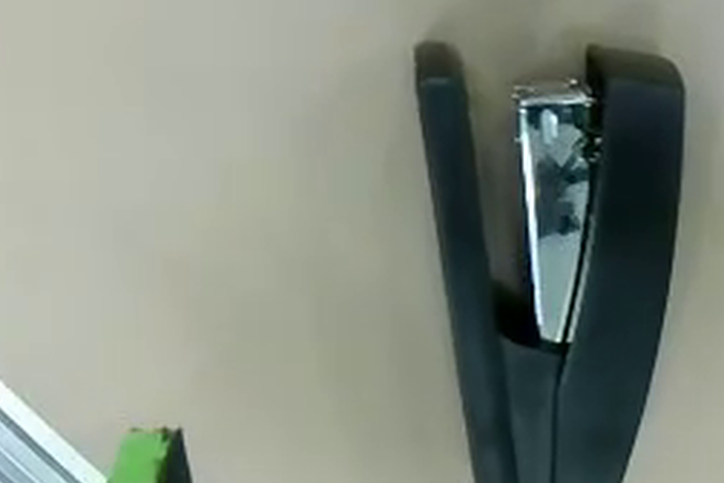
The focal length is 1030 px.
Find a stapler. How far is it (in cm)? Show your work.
Position in the image: (555, 357)
Endpoints: (446, 294), (667, 294)
Size in the image = 667 - 446 = 221 px
True size ≈ 4.8 cm
Depth = focal length * true size / size in the image = 1030 * 4.8 / 221 = 22.4 cm
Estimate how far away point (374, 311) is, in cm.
25.3
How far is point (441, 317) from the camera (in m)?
0.252
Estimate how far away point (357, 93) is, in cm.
23.4
